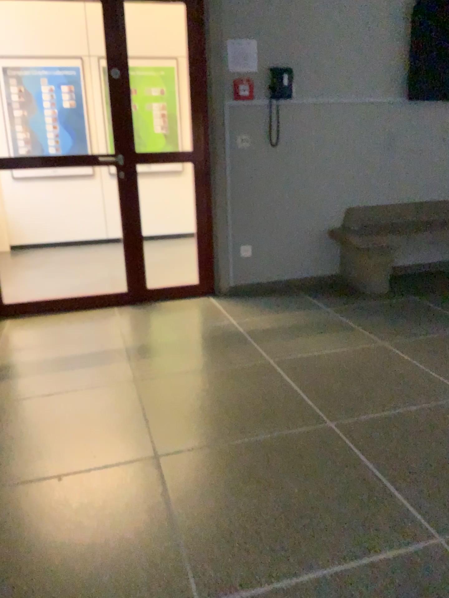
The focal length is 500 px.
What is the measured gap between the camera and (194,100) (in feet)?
11.8

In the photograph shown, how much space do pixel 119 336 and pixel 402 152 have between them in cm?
272

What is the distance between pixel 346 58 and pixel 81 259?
247 centimetres

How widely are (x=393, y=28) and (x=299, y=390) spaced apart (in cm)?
299

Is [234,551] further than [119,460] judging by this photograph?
No

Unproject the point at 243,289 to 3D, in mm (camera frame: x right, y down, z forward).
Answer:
(155, -22, 3967)

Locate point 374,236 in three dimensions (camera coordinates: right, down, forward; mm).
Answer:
(1105, -415, 3686)

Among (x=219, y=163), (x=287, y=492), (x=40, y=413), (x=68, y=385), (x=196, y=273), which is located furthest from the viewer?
(x=196, y=273)

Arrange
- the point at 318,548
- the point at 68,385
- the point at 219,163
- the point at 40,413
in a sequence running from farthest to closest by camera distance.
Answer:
the point at 219,163
the point at 68,385
the point at 40,413
the point at 318,548

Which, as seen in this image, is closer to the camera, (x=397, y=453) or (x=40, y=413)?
(x=397, y=453)

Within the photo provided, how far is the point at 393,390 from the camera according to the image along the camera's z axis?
7.60 ft

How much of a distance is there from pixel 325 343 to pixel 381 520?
1.44 metres

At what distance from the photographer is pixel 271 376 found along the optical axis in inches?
98.3

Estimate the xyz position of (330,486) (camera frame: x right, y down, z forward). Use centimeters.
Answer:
(36, 65, 169)

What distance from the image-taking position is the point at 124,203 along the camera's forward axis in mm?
3631

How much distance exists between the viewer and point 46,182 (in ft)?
11.4

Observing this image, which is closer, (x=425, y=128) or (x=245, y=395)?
(x=245, y=395)

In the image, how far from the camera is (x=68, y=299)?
3627 mm

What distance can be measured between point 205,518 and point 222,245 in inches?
101

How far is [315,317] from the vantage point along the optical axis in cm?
334

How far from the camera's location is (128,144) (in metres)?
3.56

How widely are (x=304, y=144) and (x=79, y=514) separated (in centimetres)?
309

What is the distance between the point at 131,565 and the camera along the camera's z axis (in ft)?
4.54
